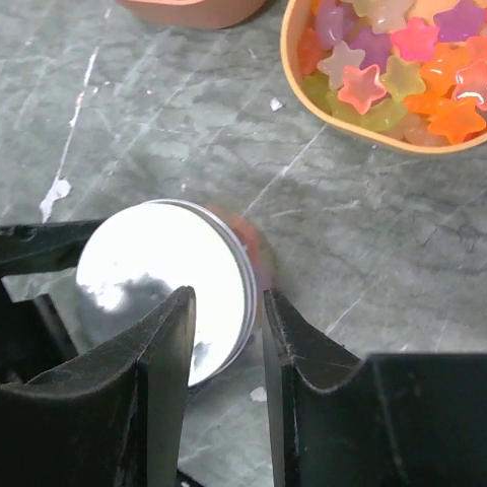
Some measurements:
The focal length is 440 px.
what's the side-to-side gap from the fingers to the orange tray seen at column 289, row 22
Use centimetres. Right 2.4 cm
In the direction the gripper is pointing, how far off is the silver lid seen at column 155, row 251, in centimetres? ~3.6 cm
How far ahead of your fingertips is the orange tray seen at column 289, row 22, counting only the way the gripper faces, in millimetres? ~106 mm
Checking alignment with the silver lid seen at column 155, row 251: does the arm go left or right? Left
